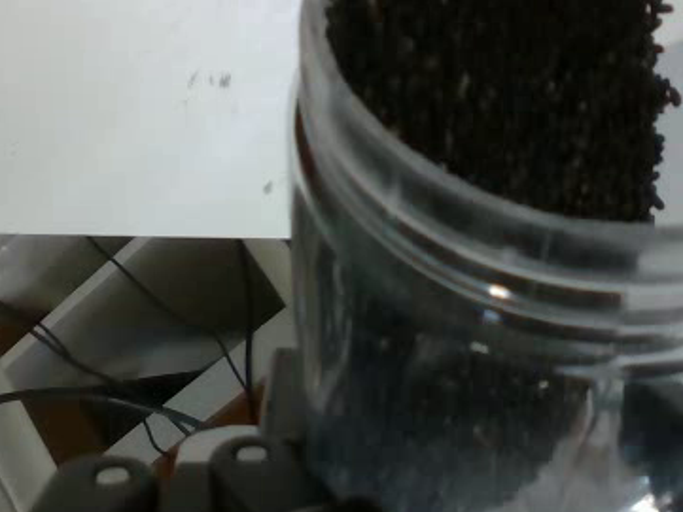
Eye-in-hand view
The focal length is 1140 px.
Report the depth value at the surface at 282,320.
A. 10.2 m B. 1.3 m C. 5.1 m D. 2.5 m
B. 1.3 m
Looking at this photo, what's the depth of the surface at 38,473?
A. 1.4 m B. 2.5 m C. 4.2 m D. 0.8 m
D. 0.8 m
Let me check the distance from the surface at 226,295 to the surface at 184,246. Answer in m. Round it.
0.2 m.
